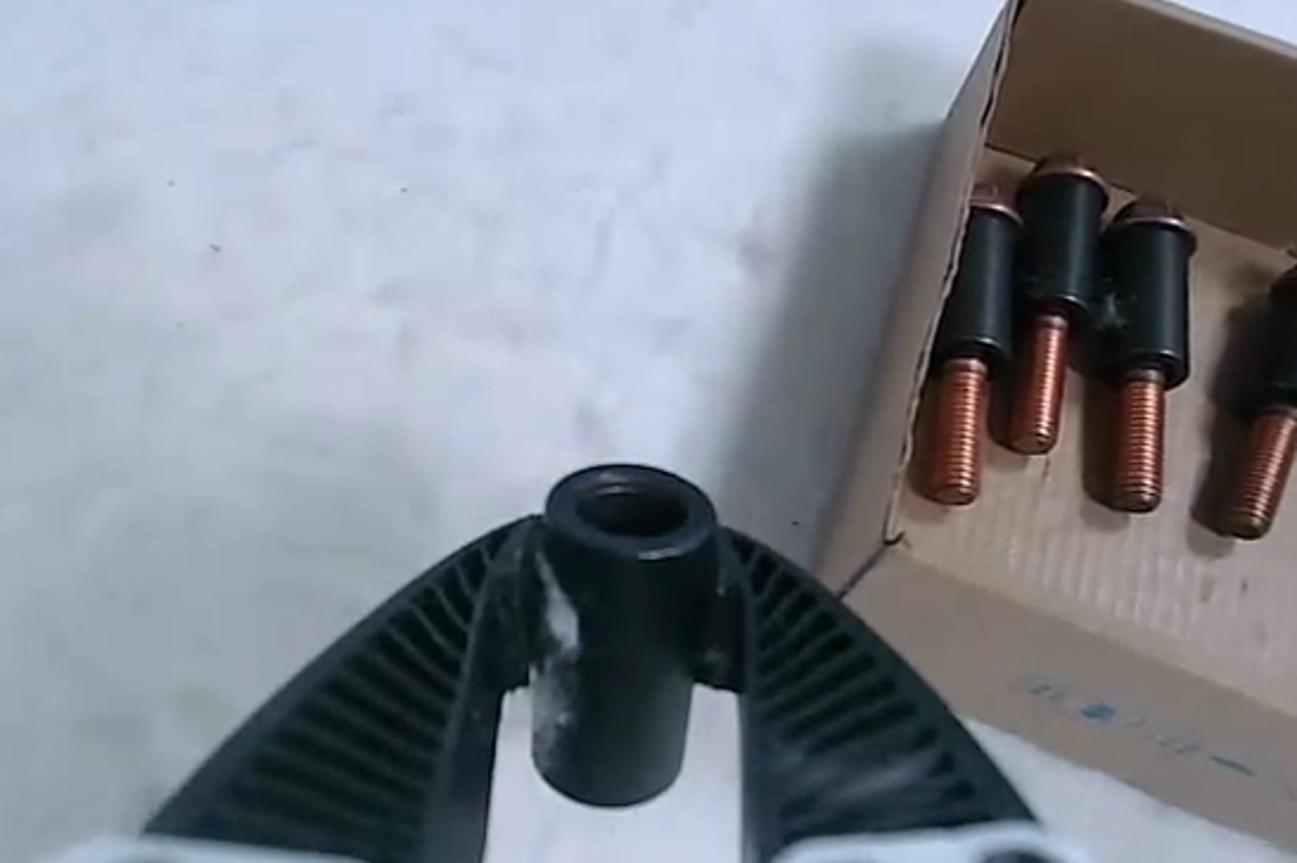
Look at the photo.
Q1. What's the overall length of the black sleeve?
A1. ~4.1cm

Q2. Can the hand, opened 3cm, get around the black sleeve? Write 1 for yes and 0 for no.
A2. 1

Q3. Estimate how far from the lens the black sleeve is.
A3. ~11.7cm

